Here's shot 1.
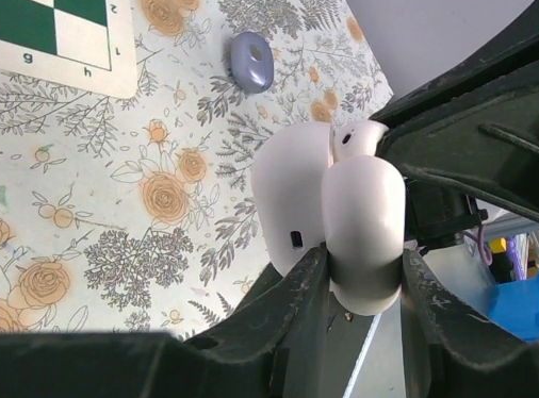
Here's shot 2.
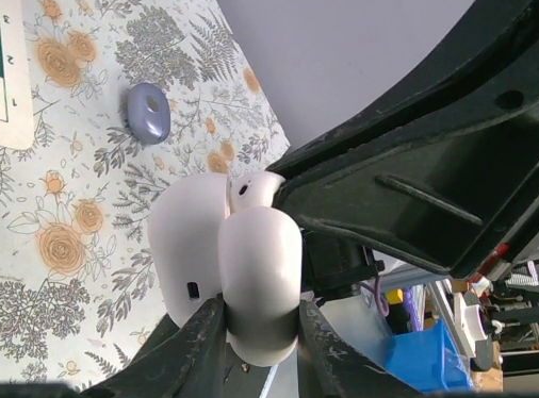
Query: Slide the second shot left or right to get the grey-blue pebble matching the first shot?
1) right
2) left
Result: 1
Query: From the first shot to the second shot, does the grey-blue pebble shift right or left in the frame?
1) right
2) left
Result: 2
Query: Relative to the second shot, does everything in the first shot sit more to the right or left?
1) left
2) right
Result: 2
